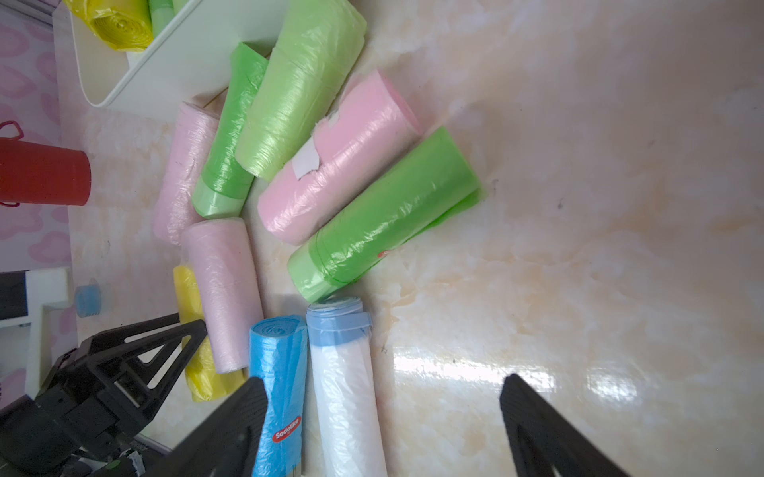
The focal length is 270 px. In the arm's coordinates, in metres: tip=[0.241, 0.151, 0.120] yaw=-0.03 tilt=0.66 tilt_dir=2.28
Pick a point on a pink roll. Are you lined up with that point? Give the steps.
Pink roll: at (176, 214)
Spot straight below the gripper: (451, 316)
Gap right in the image ≈ -0.264 m
Gap up in the image ≈ 0.075 m
Image right, in the arm's axes = (cos(yaw), sin(yaw)) = (cos(-0.03), sin(-0.03)) = (1.000, -0.030)
Image up, in the arm's axes = (-sin(yaw), cos(yaw)) = (0.030, 1.000)
Move = gap right × image right + gap up × image up = -0.264 × (1.000, -0.030) + 0.075 × (0.030, 1.000) = (-0.262, 0.083) m
Target = tip + move = (0.241, 0.151) + (-0.262, 0.083) = (-0.021, 0.234) m
Length of the move = √((-0.262)² + 0.083²) = 0.275 m
Lined up (within 0.02 m)? 0.275 ≥ 0.02, so no
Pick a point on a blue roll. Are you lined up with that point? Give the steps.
Blue roll: at (277, 335)
Spot straight below the gripper: (451, 316)
Gap right in the image ≈ -0.140 m
Gap up in the image ≈ -0.025 m
Image right, in the arm's axes = (cos(yaw), sin(yaw)) = (cos(-0.03), sin(-0.03)) = (1.000, -0.030)
Image up, in the arm's axes = (-sin(yaw), cos(yaw)) = (0.030, 1.000)
Move = gap right × image right + gap up × image up = -0.140 × (1.000, -0.030) + (-0.025) × (0.030, 1.000) = (-0.141, -0.021) m
Target = tip + move = (0.241, 0.151) + (-0.141, -0.021) = (0.100, 0.130) m
Length of the move = √((-0.141)² + (-0.021)²) = 0.143 m
Lined up (within 0.02 m)? 0.143 ≥ 0.02, so no
